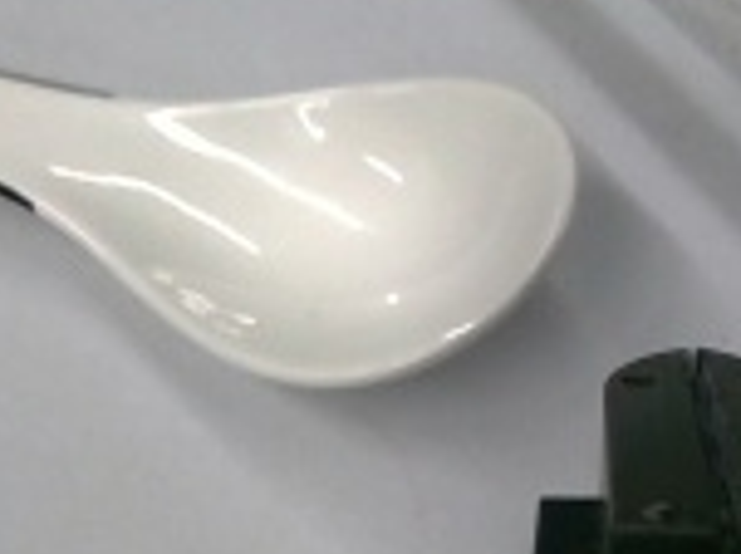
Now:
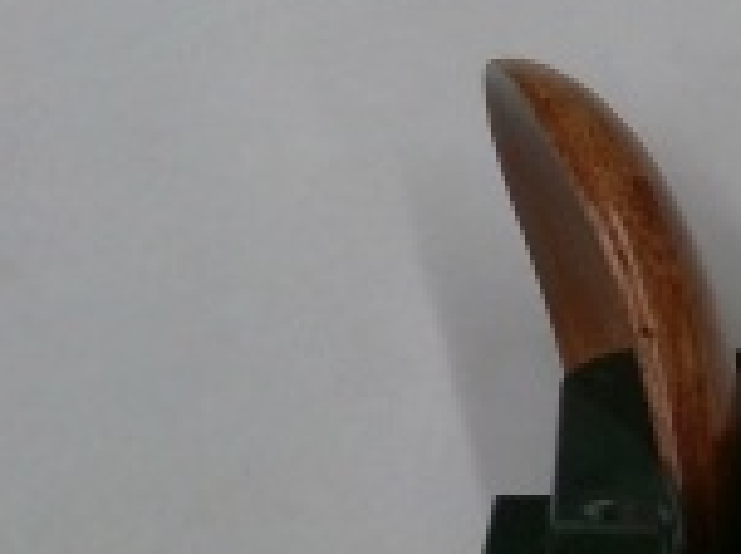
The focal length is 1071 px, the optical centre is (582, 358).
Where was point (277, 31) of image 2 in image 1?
out of view
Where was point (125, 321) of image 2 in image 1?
out of view
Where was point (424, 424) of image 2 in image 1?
out of view
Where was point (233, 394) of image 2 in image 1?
out of view
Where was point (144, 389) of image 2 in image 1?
out of view
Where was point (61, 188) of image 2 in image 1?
out of view
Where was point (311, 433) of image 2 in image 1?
out of view
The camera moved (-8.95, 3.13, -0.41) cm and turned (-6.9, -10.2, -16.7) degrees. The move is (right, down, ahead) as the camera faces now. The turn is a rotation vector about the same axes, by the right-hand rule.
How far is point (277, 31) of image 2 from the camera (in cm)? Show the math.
Match in image 1: out of view, so can't triangulate
Depth ≈ 14.8 cm
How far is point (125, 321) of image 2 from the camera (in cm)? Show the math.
Match in image 1: out of view, so can't triangulate
Depth ≈ 13.3 cm
